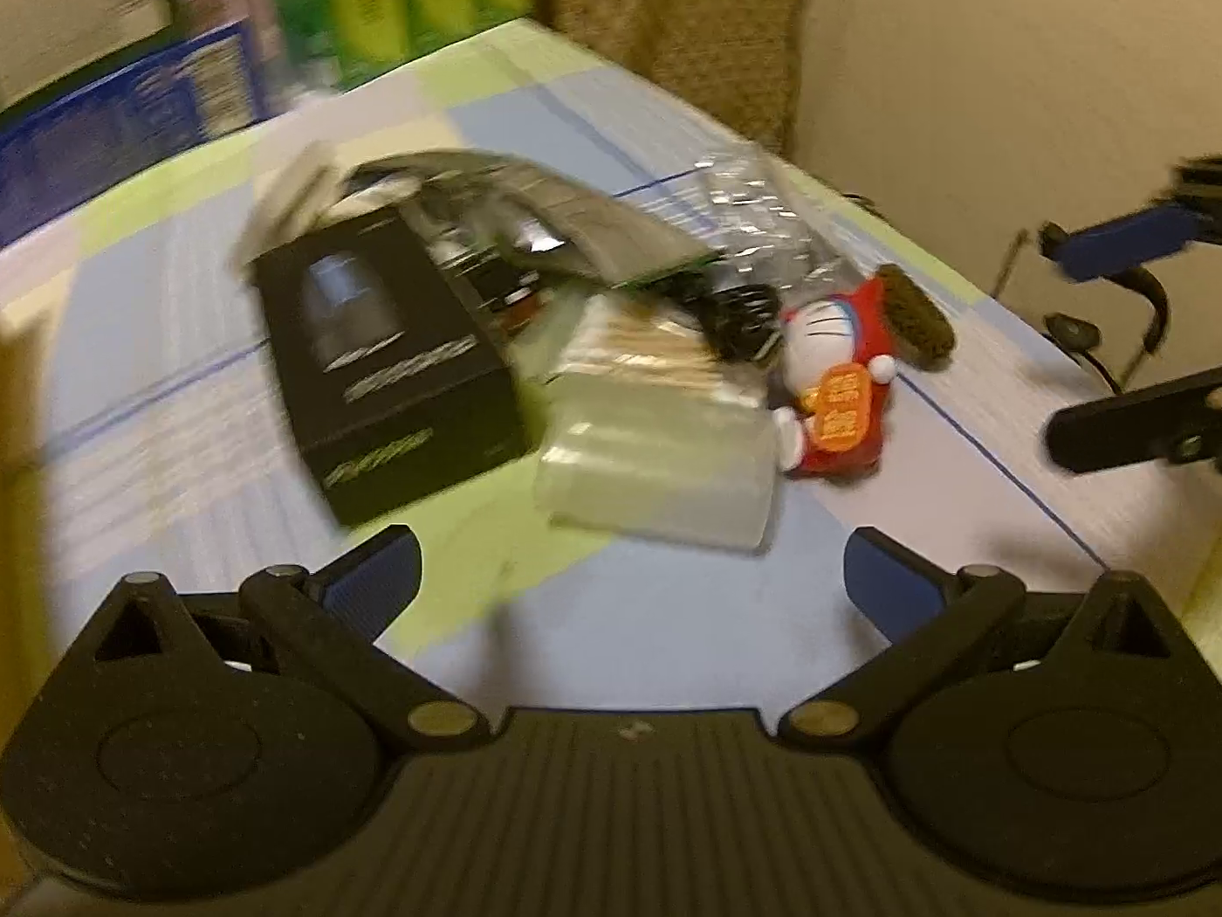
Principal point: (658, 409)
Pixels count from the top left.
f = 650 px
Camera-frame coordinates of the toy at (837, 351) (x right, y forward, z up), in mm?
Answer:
(72, 222, 8)
